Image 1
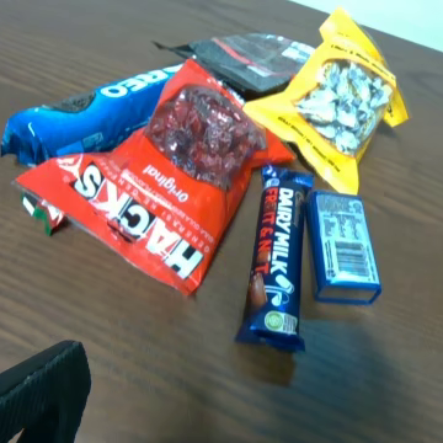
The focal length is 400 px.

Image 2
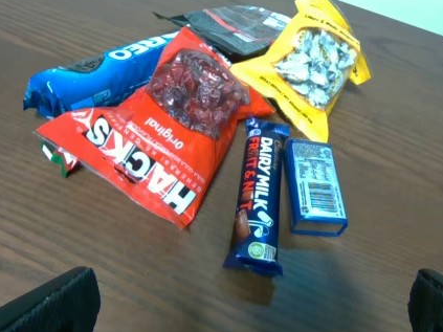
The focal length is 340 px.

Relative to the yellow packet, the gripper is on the left.
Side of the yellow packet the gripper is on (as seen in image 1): left
